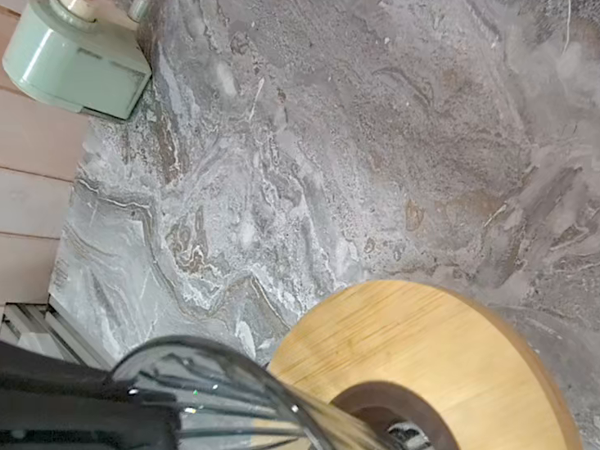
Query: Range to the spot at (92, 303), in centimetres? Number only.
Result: 54.2
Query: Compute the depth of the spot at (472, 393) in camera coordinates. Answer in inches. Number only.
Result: 5.5
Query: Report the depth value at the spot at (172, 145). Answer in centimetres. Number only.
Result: 48.1
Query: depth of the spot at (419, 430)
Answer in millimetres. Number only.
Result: 149
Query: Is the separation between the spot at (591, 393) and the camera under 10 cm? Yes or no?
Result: no
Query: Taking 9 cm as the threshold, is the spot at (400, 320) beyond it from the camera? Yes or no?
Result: yes
